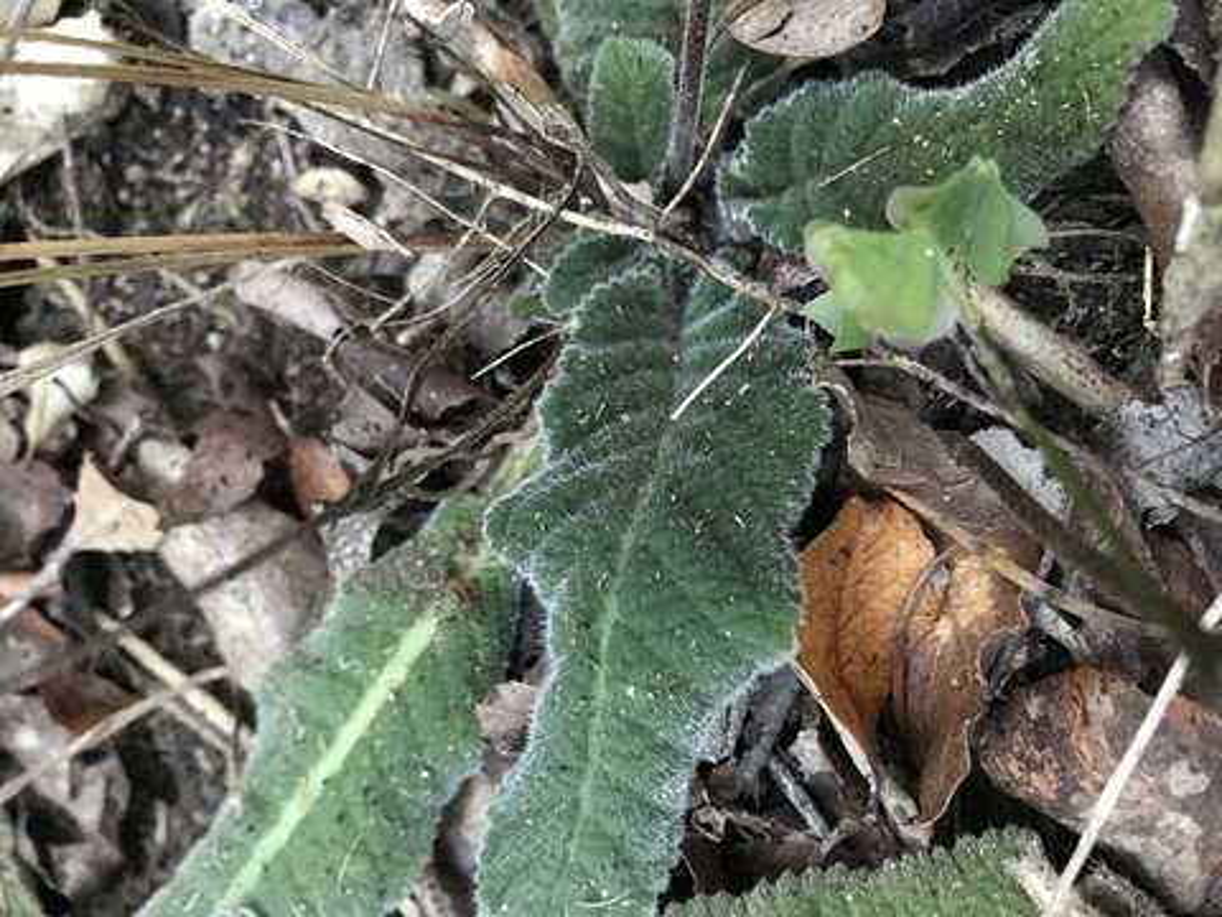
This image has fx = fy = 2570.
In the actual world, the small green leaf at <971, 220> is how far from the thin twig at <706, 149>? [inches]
3.0 in.
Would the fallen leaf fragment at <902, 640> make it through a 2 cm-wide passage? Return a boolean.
False
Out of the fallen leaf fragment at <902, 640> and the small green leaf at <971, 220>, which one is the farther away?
The fallen leaf fragment.
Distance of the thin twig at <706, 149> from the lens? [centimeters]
39.9 cm.
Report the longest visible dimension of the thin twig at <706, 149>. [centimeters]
2.7 cm.
